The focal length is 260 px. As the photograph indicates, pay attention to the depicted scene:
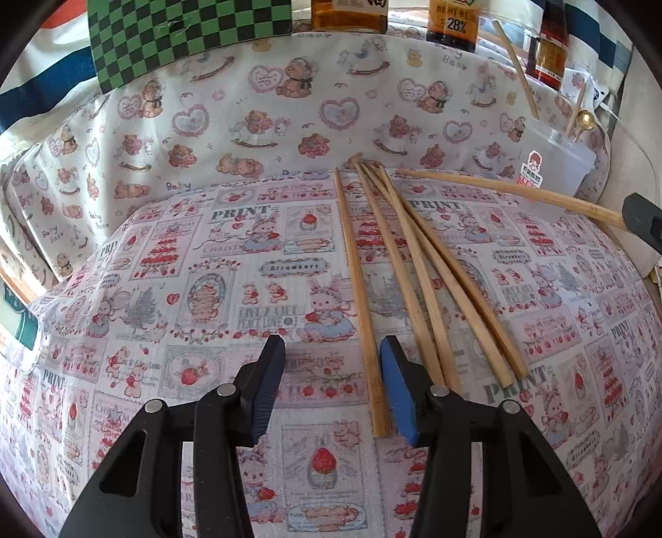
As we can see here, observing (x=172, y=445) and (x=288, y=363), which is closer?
(x=172, y=445)

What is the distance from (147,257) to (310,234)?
5.51 inches

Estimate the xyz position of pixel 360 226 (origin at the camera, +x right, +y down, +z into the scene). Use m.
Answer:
(0.024, -0.038, 0.189)

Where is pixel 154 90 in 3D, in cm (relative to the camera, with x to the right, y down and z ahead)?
(-15.1, -16.0, 13.4)

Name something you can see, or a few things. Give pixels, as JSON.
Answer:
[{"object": "clear plastic cup", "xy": [555, 165]}]

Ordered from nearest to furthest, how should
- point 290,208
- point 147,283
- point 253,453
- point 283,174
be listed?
point 253,453 < point 147,283 < point 290,208 < point 283,174

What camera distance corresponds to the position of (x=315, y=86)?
168 mm

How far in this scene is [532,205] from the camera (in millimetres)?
208

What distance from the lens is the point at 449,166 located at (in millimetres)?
251

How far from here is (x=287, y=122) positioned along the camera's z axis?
0.624 ft

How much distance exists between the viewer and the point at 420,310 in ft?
0.447

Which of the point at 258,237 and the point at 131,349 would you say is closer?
the point at 131,349

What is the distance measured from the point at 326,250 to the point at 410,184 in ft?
0.407

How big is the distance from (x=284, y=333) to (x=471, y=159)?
0.912 feet

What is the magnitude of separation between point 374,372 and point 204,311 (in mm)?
105

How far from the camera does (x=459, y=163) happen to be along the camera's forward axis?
0.815ft

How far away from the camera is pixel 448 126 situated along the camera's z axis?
0.688 ft

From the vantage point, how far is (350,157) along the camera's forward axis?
0.764 feet
